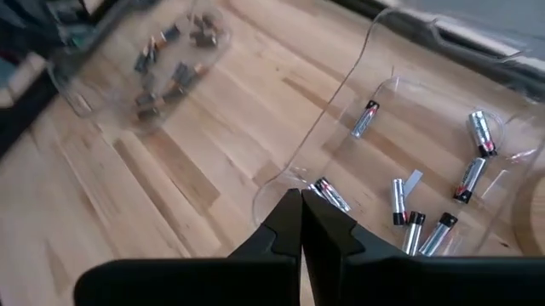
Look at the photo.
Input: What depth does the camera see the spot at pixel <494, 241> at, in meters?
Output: 0.270 meters
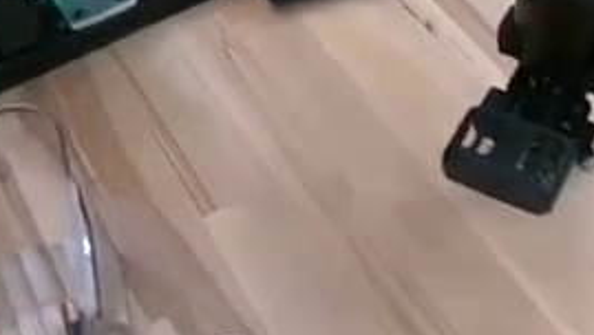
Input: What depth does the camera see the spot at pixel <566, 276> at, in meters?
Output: 0.389 meters
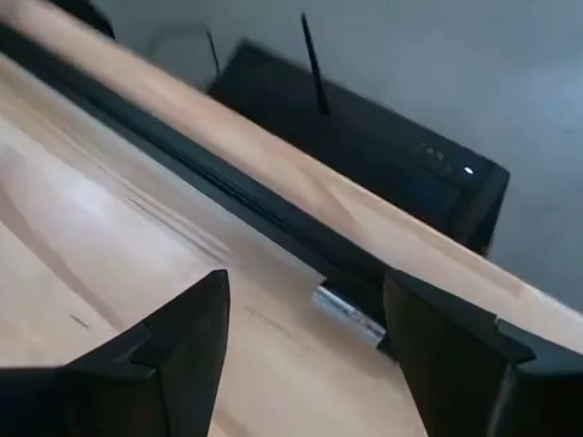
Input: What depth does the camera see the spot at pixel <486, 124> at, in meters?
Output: 0.919 meters
